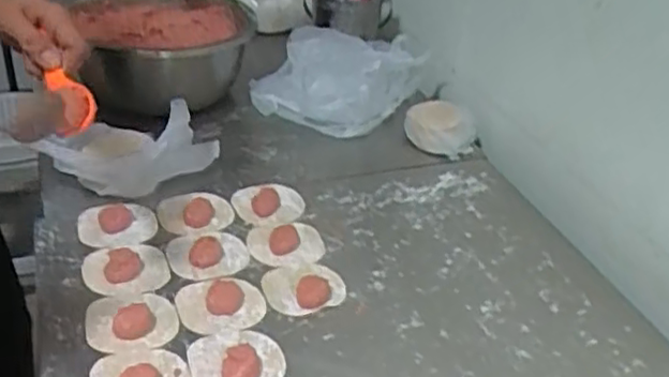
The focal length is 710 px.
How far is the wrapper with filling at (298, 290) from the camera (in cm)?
75.5
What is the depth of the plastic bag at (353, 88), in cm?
109.7
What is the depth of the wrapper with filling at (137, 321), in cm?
69.7
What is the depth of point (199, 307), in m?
0.728
